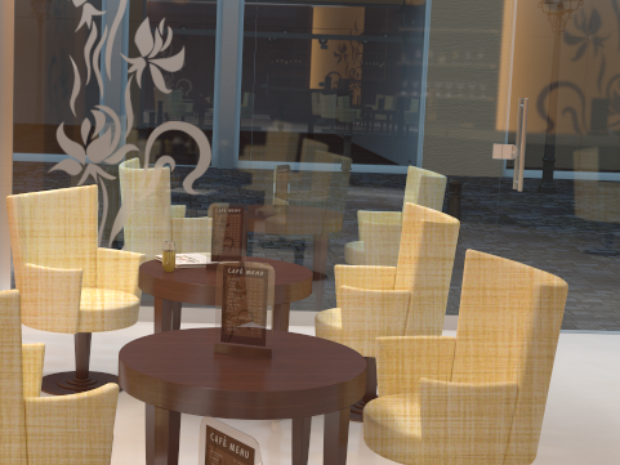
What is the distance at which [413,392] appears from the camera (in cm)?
448

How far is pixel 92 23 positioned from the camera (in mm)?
7173

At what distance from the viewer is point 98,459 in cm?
356

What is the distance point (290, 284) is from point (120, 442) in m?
1.08

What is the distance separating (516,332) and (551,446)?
1.27 metres

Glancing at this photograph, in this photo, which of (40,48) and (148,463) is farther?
(40,48)

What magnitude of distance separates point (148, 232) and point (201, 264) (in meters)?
1.73

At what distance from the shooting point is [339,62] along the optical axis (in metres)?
7.38

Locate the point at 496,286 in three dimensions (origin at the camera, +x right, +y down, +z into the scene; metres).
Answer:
(0.71, 0.21, 4.42)

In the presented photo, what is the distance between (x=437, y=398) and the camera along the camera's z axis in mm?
3840

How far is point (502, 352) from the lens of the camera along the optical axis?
14.4 ft

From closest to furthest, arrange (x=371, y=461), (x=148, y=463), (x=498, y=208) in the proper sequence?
(x=148, y=463) < (x=371, y=461) < (x=498, y=208)

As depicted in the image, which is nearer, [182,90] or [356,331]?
[356,331]

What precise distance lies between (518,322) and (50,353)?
3192 millimetres

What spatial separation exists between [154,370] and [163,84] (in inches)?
150

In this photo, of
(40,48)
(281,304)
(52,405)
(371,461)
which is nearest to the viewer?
(52,405)

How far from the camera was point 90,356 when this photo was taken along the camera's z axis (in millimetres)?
6536

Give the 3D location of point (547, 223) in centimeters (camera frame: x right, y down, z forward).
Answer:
(156, -6, 768)

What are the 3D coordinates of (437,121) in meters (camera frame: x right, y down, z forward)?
(0.83, -0.72, 7.51)

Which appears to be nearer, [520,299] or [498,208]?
[520,299]

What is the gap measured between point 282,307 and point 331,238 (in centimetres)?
217

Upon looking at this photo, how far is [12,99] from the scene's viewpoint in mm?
7177

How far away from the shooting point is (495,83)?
7.51m
